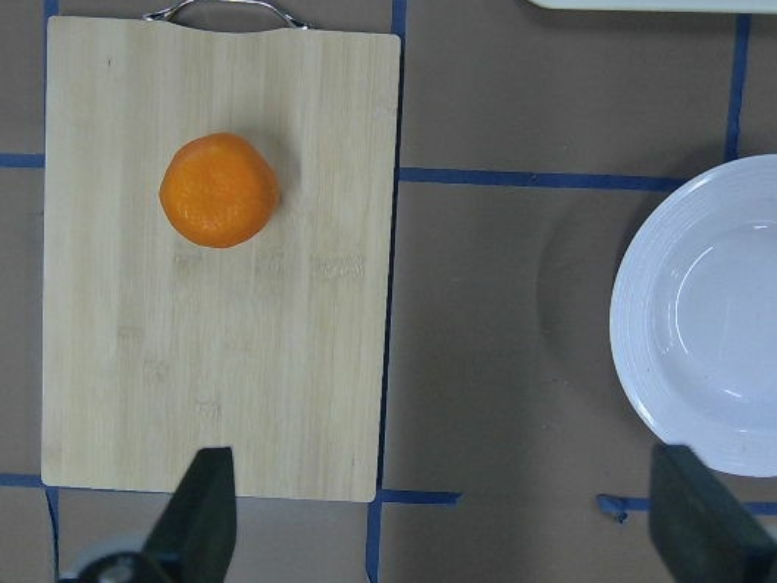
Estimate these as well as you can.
- Any idea how wide the orange is, in inches?
- approx. 2.8 inches
